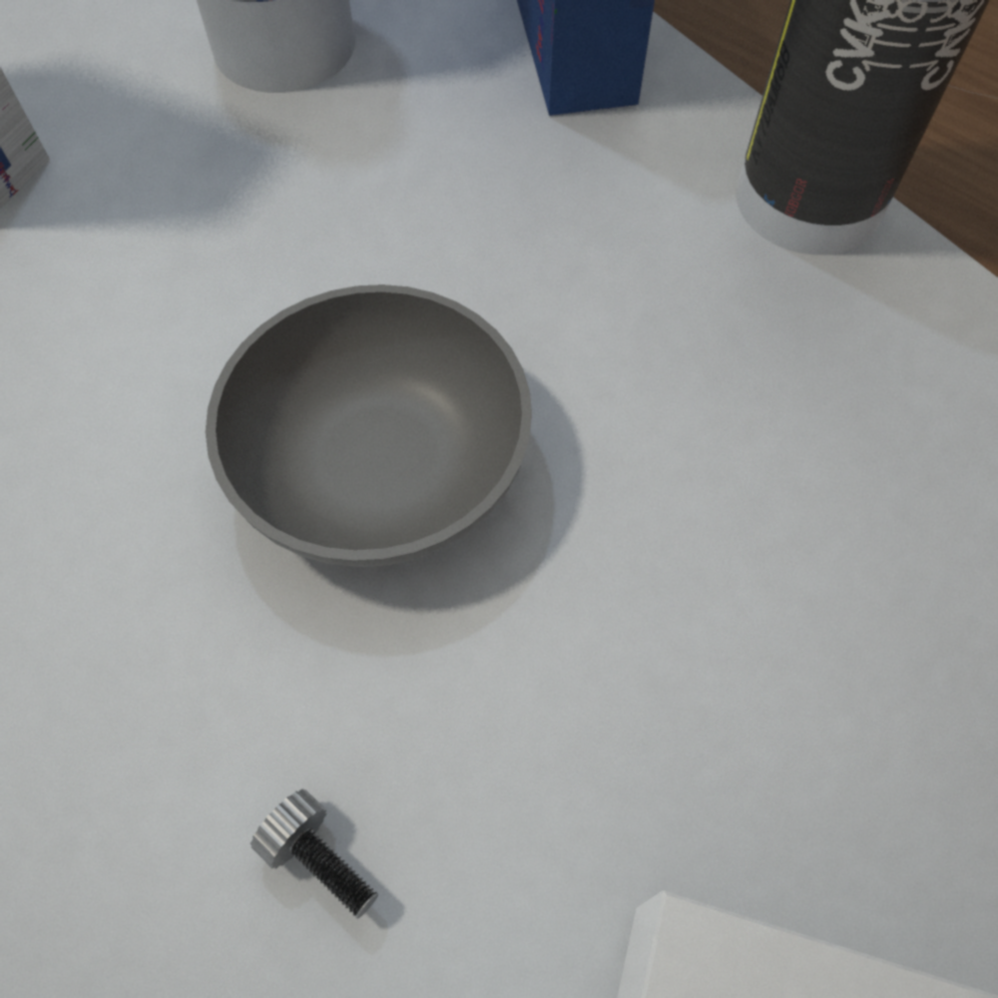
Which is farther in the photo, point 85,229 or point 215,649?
point 85,229

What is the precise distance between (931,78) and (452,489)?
0.621 feet

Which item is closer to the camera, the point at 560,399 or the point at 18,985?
the point at 18,985

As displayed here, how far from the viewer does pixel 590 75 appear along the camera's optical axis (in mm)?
367

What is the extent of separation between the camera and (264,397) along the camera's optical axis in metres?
0.301

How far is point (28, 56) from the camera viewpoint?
399mm

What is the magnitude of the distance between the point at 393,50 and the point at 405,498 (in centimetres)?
21.6

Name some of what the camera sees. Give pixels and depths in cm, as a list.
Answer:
- bowl [369, 424]: 30.9 cm

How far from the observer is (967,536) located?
294 mm

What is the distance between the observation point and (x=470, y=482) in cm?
29.5

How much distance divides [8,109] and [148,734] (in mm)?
234

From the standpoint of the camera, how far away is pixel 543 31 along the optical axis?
1.199 ft

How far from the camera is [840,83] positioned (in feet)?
0.941

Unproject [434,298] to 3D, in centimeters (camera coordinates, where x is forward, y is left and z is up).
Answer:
(30.0, 2.0, 6.3)

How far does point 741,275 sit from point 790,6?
0.087m

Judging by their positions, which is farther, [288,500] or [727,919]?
[288,500]

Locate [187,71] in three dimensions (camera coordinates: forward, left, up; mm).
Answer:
(394, 129, 177)

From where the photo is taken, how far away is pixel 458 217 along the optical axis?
1.169 ft
